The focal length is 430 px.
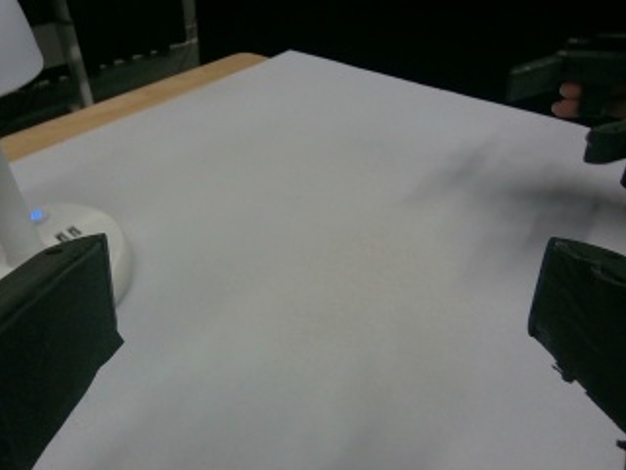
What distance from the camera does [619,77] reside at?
31.9 cm

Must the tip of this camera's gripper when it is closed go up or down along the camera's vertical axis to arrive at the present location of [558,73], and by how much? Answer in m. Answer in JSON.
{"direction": "up", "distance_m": 0.131}

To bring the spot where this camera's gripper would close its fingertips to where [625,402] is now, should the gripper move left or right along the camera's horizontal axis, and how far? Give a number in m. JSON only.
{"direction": "right", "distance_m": 0.048}

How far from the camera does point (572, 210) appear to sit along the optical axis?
38.4 centimetres

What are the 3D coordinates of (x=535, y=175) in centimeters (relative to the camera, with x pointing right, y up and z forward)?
(21.3, 5.8, 42.5)

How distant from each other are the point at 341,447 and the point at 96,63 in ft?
6.281

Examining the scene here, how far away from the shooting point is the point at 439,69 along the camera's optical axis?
0.925 meters

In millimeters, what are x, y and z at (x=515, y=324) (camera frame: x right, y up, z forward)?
(130, -58, 284)

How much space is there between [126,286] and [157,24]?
6.292ft

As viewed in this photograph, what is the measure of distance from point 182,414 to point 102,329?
6.27 inches

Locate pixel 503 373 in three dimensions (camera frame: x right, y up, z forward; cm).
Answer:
(11.1, -8.1, 25.6)

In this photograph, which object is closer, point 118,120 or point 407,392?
point 407,392

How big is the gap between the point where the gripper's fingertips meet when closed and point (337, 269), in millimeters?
197

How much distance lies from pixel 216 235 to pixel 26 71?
172 millimetres

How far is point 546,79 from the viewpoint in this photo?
343 millimetres

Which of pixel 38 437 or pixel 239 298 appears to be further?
pixel 239 298

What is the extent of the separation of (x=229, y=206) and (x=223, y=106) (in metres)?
0.198

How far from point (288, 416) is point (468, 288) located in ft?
0.518

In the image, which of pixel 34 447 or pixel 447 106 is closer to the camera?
pixel 34 447

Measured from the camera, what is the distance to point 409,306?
0.288 meters

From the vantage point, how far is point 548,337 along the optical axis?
0.284 ft

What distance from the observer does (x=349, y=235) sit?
1.111ft

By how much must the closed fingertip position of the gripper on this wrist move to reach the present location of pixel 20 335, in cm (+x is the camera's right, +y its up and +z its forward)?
(-4.4, -0.7, -5.5)

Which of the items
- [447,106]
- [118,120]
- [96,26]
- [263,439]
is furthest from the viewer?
[96,26]

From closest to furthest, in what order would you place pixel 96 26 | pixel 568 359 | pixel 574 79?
pixel 568 359 < pixel 574 79 < pixel 96 26

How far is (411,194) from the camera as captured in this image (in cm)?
38.9

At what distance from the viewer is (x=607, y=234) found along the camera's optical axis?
36.2cm
